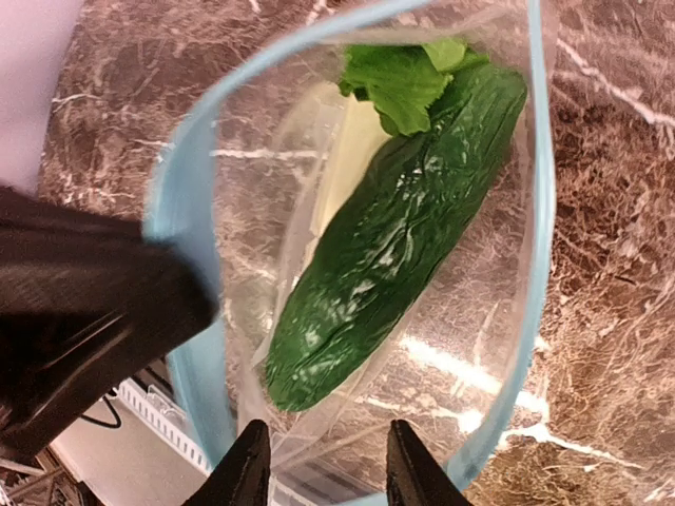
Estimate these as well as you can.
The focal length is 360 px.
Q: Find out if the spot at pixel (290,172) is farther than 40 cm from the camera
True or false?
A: false
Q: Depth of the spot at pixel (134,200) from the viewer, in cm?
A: 32.4 cm
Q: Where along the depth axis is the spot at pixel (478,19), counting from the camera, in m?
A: 0.182 m
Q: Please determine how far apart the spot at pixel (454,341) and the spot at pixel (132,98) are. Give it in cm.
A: 36.9 cm
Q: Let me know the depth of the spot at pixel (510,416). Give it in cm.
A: 20.3 cm
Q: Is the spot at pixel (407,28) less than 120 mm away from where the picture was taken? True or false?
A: false
